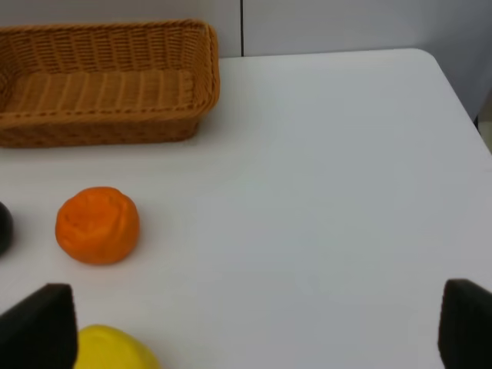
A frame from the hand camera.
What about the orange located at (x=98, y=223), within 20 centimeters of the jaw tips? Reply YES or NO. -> NO
